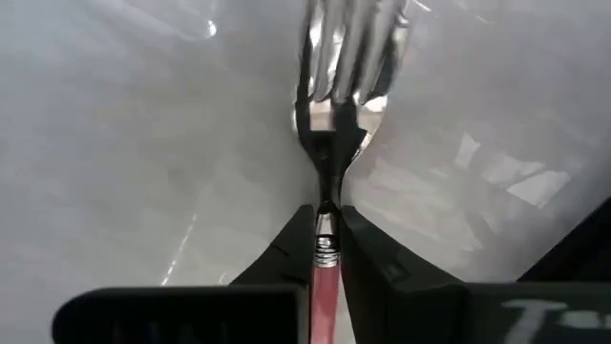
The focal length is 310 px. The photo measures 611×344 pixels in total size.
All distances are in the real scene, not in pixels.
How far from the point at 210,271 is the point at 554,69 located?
14.7 cm

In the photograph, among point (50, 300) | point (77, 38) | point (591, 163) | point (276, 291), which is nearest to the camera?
point (276, 291)

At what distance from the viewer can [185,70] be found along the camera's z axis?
3.81 inches

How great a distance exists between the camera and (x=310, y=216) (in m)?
0.096

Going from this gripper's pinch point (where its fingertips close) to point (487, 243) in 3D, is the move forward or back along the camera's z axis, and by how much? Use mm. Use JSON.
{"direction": "forward", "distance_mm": 22}

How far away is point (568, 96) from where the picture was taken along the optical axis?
10.1 cm

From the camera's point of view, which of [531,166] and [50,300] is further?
[50,300]

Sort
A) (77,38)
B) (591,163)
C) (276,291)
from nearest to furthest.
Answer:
(276,291) < (77,38) < (591,163)

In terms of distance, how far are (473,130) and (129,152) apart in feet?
0.391

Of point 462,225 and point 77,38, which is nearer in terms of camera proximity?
point 77,38

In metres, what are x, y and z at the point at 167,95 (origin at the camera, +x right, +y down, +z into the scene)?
(-0.043, -0.024, 0.100)

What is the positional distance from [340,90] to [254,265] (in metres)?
0.058

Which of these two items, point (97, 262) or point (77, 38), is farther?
point (97, 262)

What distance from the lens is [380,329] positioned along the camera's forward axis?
0.064 m

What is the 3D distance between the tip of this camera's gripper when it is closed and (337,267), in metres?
0.016

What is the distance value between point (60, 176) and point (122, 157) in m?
0.026

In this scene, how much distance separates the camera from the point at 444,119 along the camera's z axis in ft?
0.336

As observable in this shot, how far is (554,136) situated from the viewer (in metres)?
0.108

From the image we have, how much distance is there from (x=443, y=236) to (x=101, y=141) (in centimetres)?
13.5

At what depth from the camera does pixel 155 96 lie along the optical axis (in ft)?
0.330

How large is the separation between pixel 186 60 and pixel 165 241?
0.074m

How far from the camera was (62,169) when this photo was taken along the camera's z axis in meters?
0.112

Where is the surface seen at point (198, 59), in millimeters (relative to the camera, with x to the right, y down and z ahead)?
(-32, -34, 95)

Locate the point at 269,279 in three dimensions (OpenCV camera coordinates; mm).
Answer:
(-6, 21, 61)

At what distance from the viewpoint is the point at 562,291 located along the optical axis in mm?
36

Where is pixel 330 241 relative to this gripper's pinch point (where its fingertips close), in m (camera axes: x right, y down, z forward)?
(-0.001, 0.006, 0.000)

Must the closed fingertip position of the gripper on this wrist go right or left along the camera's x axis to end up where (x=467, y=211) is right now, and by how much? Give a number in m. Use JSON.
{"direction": "right", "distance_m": 0.055}
